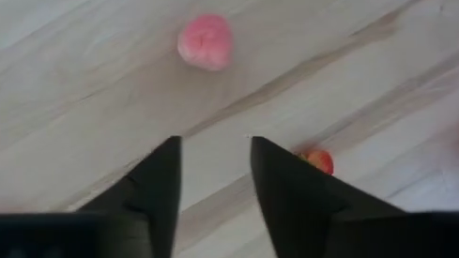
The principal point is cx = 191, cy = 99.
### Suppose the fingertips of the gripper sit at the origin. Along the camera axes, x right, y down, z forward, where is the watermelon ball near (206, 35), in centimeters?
(-0.2, -5.2, 4.6)

